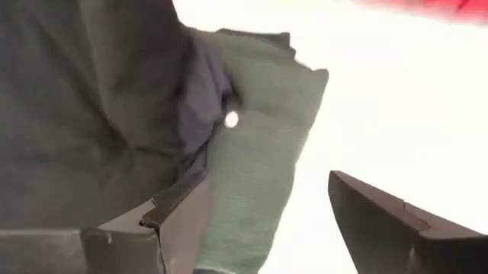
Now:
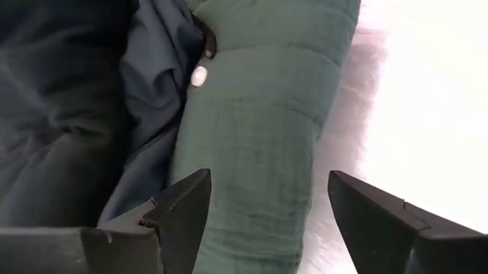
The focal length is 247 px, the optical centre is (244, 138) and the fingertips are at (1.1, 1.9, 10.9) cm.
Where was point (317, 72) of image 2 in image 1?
[302, 130]
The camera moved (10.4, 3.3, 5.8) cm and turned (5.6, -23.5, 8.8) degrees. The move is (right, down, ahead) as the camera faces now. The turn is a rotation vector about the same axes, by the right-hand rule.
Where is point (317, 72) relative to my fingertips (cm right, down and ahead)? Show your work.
Match in image 1: (302, 130)
Lens distortion: small
Corrected for the turn = (302, 130) rotated by (-5.6, 23.5, -8.8) degrees = (427, 136)
Disparity in x = 427 - 317 = 110 px
Pixels from centre = 427 - 244 = 183 px
Depth = (focal length × move right - pixels from centre × move ahead) / disparity = (247 × 10.4 - 183 × 5.8) / 110 = (2568.8 - 1061.4) / 110 = 1507.4 / 110 = 13.7 cm
Right of the camera = (x - centre x) × depth / focal length = (317 - 244) × 13.7 / 247 = 4.0 cm
Down from the camera = (y - centre y) × depth / focal length = (72 - 138) × 13.7 / 247 = -3.7 cm
From the fingertips = (right, down, depth) - fingertips = (4.0, -3.7, 13.7) - (1.1, 1.9, 10.9) = (2.9, -5.6, 2.8) cm
Between the fingers? no
